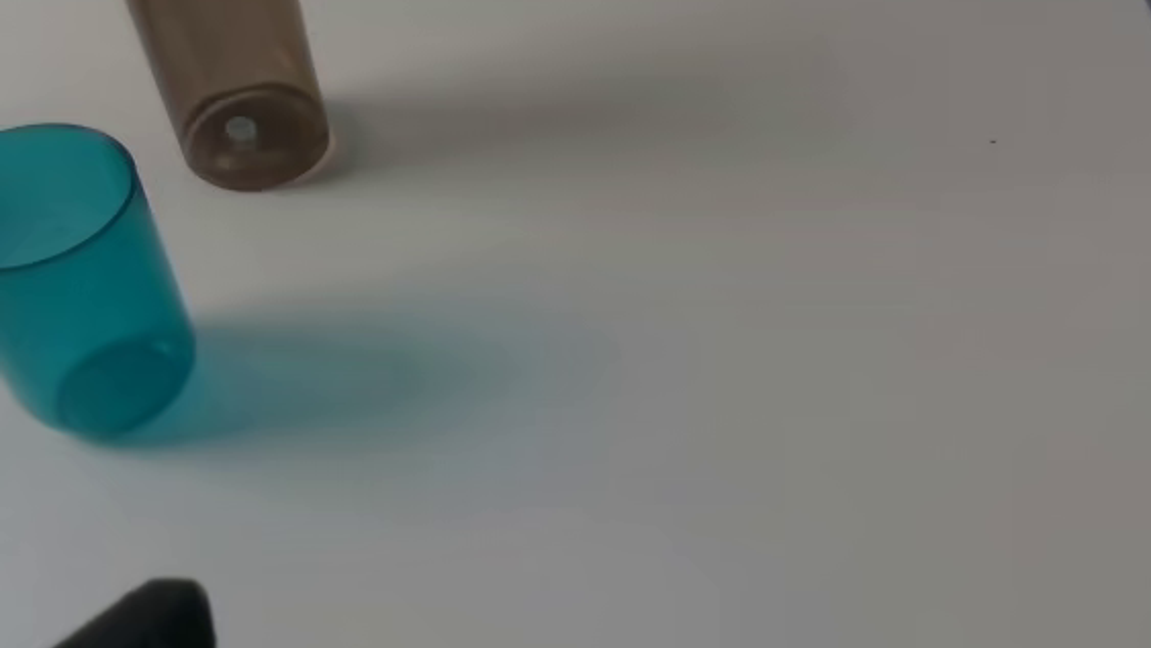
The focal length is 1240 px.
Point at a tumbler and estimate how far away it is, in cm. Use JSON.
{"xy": [80, 283], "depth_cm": 38.8}
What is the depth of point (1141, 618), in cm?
41.0
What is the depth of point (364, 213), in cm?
51.3
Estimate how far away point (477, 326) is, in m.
0.48
